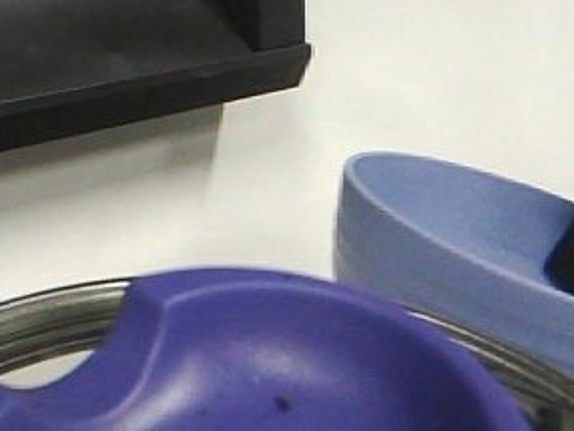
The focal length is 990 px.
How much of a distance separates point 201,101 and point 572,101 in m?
0.423

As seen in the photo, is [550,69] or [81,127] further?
[550,69]

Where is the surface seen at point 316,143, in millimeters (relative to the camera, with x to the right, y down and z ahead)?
(19, -46, 632)

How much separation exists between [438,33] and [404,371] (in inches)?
23.87

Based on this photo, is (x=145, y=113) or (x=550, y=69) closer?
(x=145, y=113)

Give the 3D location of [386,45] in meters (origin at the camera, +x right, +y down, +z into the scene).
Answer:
(0.066, -0.113, 0.658)

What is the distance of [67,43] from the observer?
1.508ft

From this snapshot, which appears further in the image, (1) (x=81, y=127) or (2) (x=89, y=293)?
(1) (x=81, y=127)

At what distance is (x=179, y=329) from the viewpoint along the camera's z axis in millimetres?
109

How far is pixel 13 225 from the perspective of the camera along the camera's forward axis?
497 mm

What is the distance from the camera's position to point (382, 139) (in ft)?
2.210

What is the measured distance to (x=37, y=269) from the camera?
510mm

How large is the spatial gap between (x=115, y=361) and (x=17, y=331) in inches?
2.93

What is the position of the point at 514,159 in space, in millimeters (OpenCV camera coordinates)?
(176, -44, 776)

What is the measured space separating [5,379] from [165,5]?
13.91 inches

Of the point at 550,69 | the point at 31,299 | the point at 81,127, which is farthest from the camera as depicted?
the point at 550,69

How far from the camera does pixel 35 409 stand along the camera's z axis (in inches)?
3.88

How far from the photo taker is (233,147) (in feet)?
1.928

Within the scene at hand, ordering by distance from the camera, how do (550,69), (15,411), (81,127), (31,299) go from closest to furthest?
(15,411) → (31,299) → (81,127) → (550,69)

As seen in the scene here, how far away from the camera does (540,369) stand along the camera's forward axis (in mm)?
181

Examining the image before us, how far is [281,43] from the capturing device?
51.5 cm

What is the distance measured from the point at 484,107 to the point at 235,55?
29.0cm
